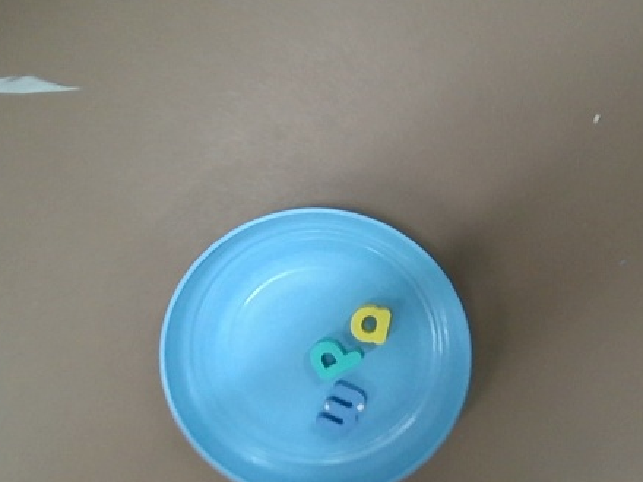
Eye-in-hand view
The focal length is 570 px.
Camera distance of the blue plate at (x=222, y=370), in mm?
375 mm

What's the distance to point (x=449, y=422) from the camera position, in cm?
35.6 cm

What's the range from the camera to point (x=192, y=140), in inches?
14.4 in

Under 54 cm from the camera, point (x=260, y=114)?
Yes

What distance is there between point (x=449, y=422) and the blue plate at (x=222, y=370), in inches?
6.0 in

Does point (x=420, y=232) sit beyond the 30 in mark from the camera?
No

